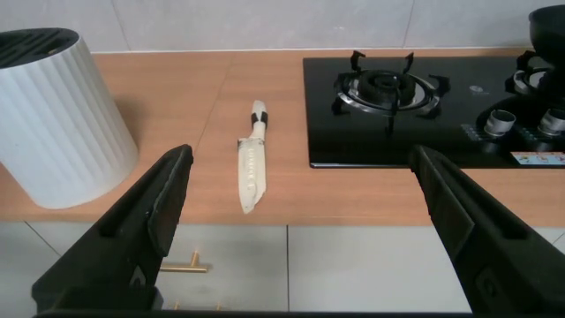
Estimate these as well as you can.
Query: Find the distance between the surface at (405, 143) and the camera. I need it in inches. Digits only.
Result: 19.7
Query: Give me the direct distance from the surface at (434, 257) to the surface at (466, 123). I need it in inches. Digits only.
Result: 10.2
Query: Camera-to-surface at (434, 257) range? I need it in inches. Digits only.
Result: 19.8
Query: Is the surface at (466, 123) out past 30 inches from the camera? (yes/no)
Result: No
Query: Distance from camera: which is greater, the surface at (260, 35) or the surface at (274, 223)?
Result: surface at (260, 35)
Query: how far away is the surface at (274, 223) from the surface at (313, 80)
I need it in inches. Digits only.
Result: 15.5
